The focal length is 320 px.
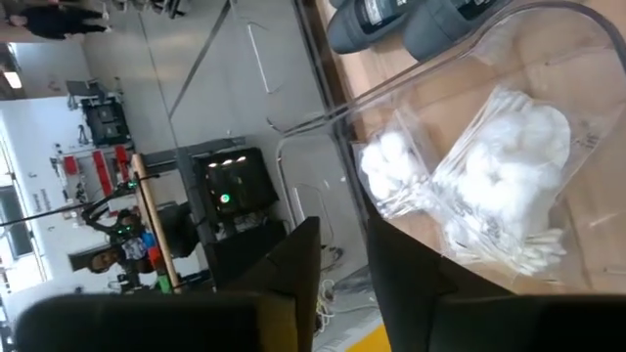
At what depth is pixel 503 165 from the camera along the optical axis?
0.183 metres

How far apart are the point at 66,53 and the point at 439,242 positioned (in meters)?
6.139

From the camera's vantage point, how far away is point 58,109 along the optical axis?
4.621 metres

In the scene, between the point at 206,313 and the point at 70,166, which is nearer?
the point at 206,313

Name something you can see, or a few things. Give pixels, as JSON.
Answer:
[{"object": "clear bin", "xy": [548, 40]}]

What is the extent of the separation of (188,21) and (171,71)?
92.9cm

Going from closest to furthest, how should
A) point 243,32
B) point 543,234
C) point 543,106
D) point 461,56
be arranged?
1. point 543,106
2. point 543,234
3. point 461,56
4. point 243,32

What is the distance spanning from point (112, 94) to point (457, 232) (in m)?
6.031

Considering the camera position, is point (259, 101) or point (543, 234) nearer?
point (543, 234)

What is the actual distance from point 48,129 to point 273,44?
172.74 inches

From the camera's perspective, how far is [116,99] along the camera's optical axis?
16.796 ft

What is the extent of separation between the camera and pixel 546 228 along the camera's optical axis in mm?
217

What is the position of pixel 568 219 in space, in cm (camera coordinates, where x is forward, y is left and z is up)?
(21.2, -17.2, -2.8)

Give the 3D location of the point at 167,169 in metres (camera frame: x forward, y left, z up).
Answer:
(2.257, 1.058, 0.067)

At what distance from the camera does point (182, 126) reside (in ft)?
12.669

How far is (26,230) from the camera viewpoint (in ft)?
13.442

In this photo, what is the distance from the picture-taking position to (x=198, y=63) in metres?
3.022

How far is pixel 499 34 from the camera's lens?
0.222 m
